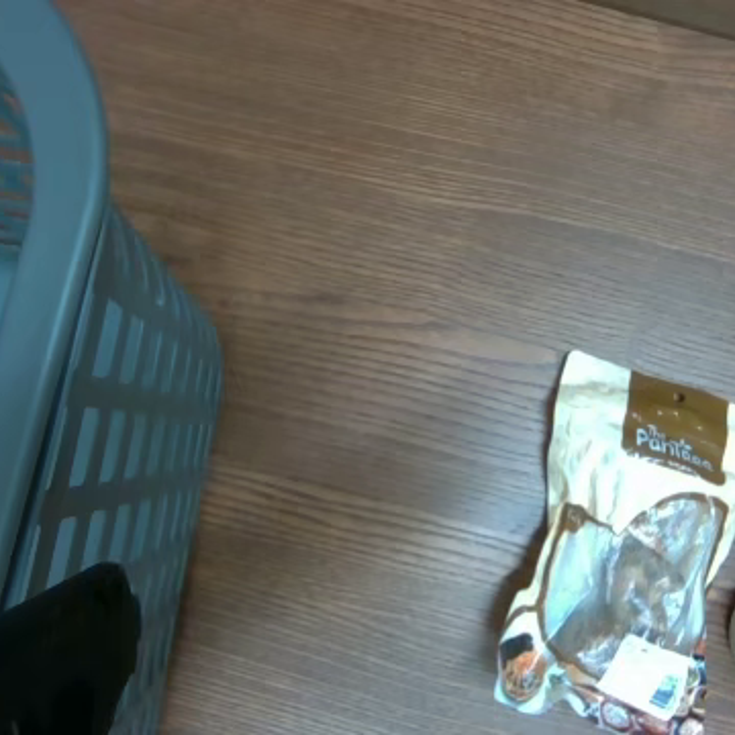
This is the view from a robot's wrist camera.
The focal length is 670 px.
Q: Which side edge, left or right, would the printed barcode at (662, 695) leave the frame through if it took the shortest horizontal path out?
A) right B) left
A: A
Q: When the printed barcode at (662, 695) is dragged toward the photo's centre, which side of it trails, right or left?
A) right B) left
A: A
